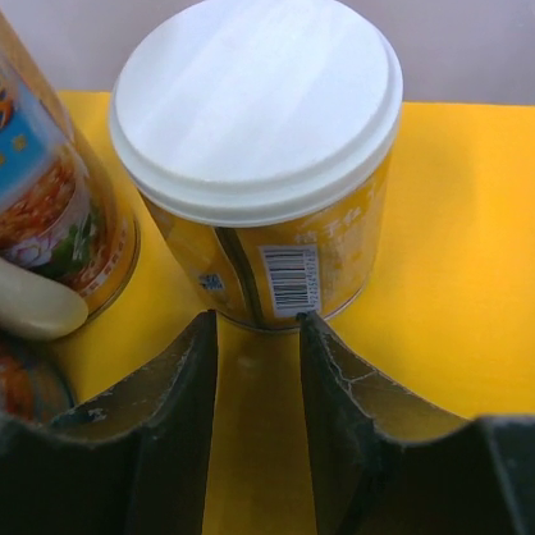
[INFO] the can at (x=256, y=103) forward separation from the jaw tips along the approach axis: 0.8 centimetres.
